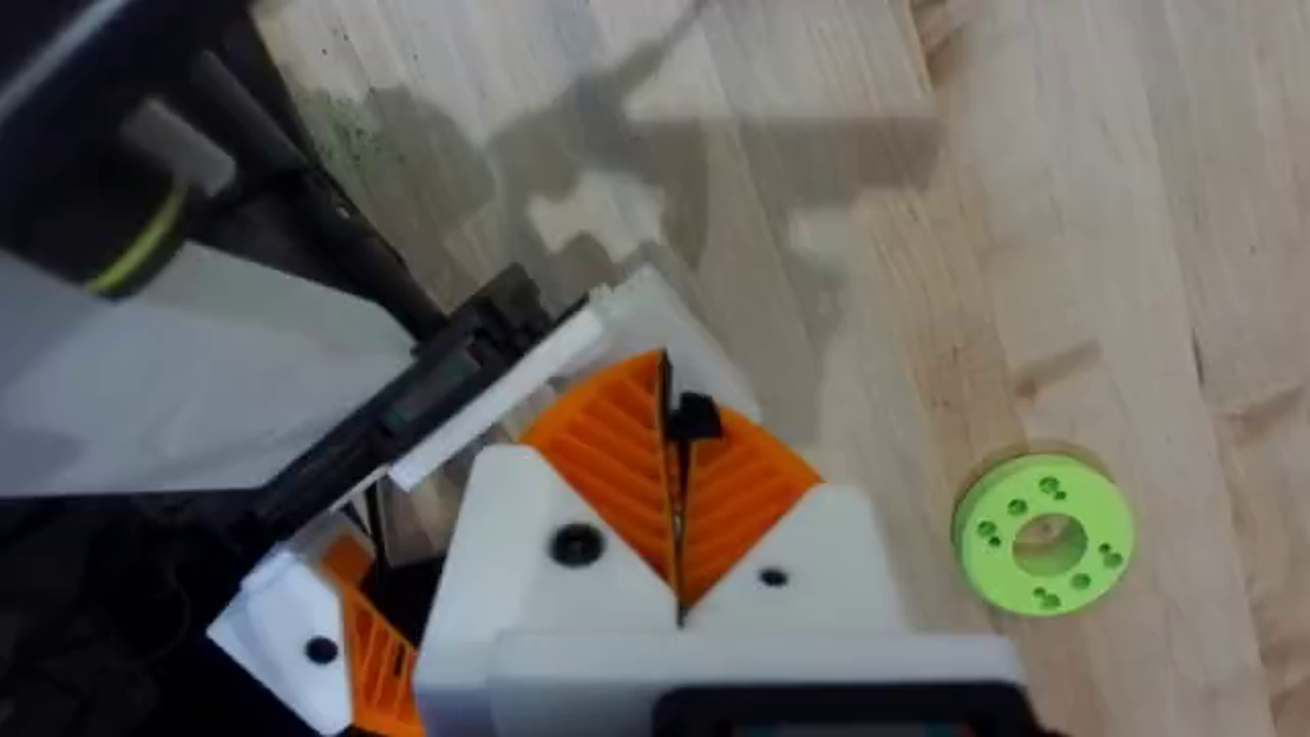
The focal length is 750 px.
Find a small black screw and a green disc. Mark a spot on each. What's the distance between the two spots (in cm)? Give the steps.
Small black screw: pixel (320, 647), depth ≈ 23.4 cm
Green disc: pixel (1044, 518), depth ≈ 40.3 cm
Gap across the image ≈ 31.3 cm
Depth gap = 40.3 - 23.4 = 16.9 cm
Straight-line distance = sqrt(gap across the image^2 + depth gap^2) = sqrt(31.3^2 + 16.9^2) = 35.6 cm
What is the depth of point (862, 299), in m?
0.38
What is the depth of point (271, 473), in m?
0.20
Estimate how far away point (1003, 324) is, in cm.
37.8
